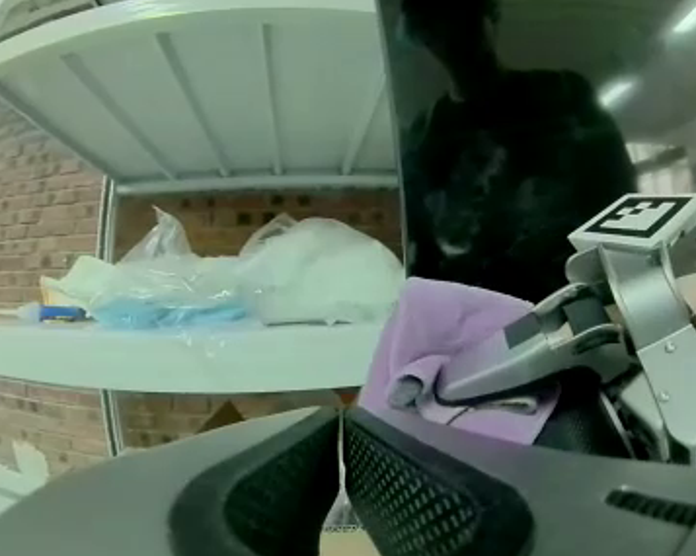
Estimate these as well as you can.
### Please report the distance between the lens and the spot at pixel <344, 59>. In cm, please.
41.5 cm

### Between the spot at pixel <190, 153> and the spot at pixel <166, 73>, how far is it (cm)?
32.5 cm

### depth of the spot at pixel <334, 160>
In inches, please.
32.5 in

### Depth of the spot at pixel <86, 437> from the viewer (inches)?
30.2 in

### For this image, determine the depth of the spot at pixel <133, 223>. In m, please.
0.842 m

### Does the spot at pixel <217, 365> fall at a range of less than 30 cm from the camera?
yes

